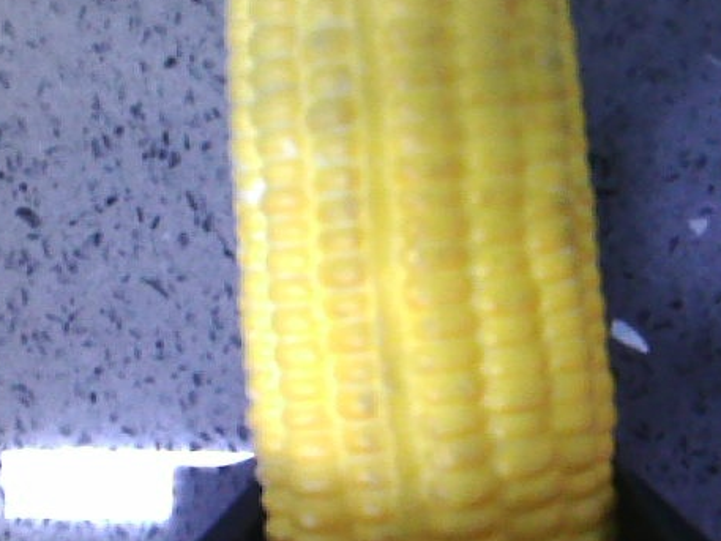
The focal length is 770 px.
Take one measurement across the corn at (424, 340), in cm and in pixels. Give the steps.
Actual size ≈ 4.2 cm
Endpoints: (245, 351), (601, 331)
Apparent size = √((601 − 245)² + (351 − 331)²) = 357 px
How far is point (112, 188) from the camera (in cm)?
13.7
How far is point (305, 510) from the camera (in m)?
0.087
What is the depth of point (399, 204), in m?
0.083
